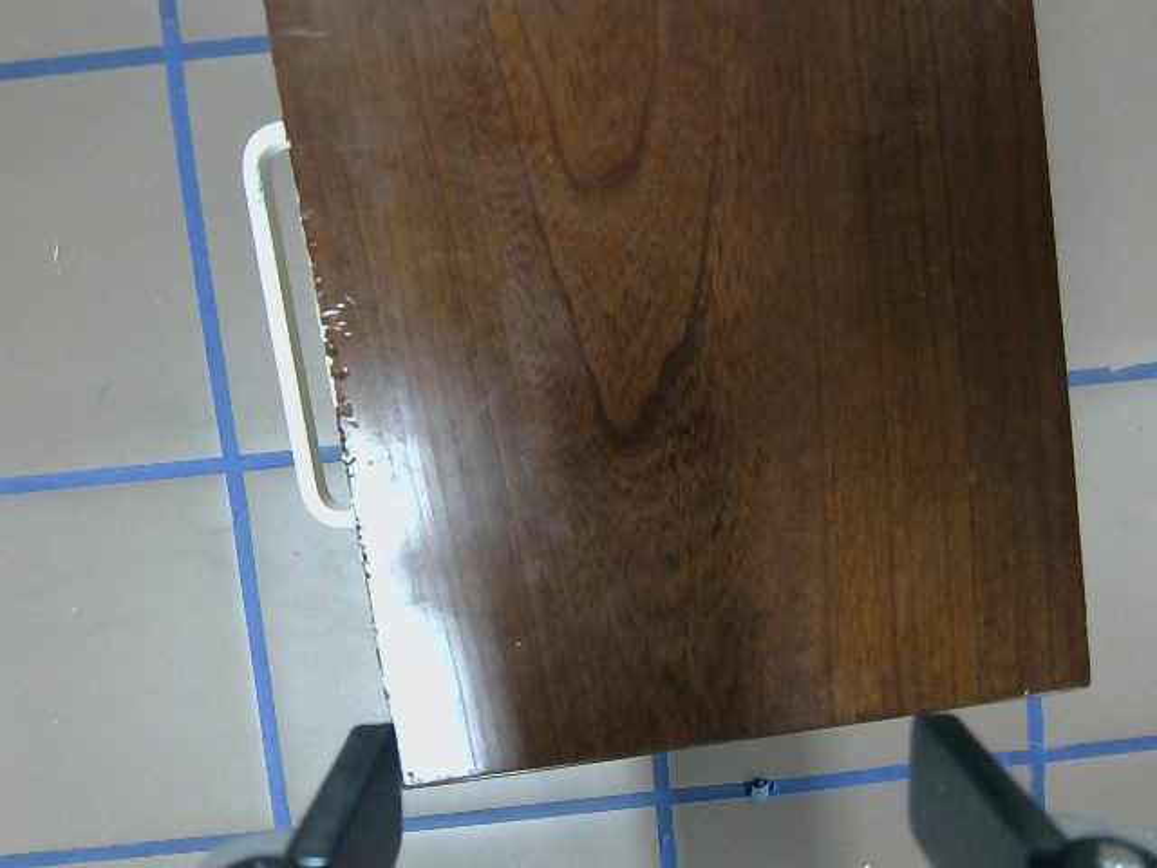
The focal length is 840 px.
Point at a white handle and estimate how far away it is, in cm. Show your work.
Location: (291, 326)
Opposite edges: (260, 129), (329, 525)
Apparent size = √((329 - 260)² + (525 - 129)²) = 402 px
Physical size ≈ 16.7 cm
Depth = focal length × physical size / apparent size = 840 × 16.7 / 402 = 34.9 cm
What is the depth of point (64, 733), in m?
0.526
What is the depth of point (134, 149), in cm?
49.3
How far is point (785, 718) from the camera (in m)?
0.314
